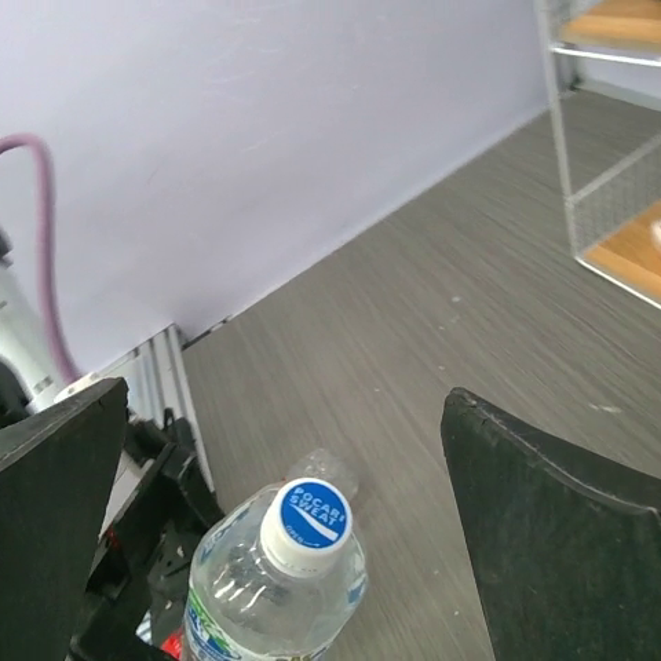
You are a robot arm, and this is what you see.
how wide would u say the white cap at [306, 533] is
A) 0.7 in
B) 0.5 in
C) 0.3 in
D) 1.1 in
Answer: D
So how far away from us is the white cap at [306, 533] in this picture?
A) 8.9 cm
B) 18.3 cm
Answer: B
